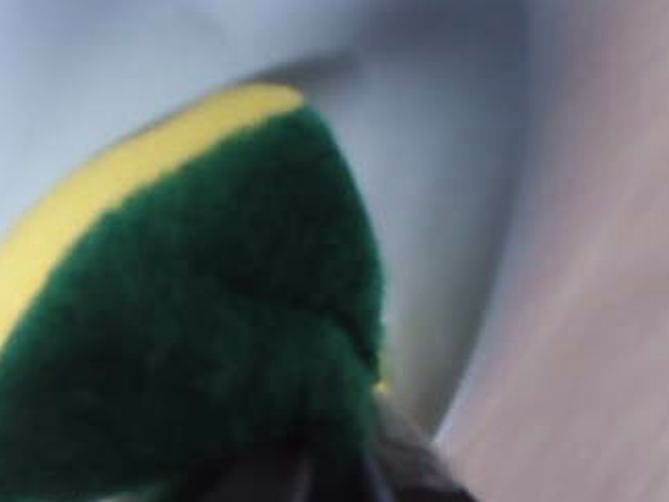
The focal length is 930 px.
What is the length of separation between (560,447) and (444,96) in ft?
0.320

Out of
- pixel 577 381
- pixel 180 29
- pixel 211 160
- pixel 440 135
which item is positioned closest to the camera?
pixel 211 160

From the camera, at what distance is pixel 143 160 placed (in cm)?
18.8

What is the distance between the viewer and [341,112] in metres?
0.216

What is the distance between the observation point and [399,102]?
22.3 cm

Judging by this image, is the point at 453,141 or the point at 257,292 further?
the point at 453,141

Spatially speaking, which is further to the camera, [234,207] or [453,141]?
[453,141]

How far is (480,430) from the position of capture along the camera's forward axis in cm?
23.6

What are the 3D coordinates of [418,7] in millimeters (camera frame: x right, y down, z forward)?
(20, -59, 224)

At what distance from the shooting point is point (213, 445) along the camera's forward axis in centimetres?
13.6

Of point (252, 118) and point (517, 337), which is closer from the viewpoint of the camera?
point (252, 118)

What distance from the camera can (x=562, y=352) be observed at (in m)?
0.246

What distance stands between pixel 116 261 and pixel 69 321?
13mm

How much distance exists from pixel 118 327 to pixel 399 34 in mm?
108

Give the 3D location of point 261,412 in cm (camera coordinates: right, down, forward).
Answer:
(-1.0, 2.3, 13.0)

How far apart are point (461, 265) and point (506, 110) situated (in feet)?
0.136

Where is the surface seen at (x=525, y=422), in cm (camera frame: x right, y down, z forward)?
(5.0, 4.5, 24.2)

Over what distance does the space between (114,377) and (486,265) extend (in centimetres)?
11.5

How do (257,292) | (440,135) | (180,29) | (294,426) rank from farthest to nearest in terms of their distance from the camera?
1. (440,135)
2. (180,29)
3. (257,292)
4. (294,426)

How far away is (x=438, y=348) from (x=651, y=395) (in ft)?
0.231

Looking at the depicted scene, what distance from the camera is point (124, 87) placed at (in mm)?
191

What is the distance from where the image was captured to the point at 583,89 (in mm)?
246

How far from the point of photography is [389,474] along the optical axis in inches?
4.12
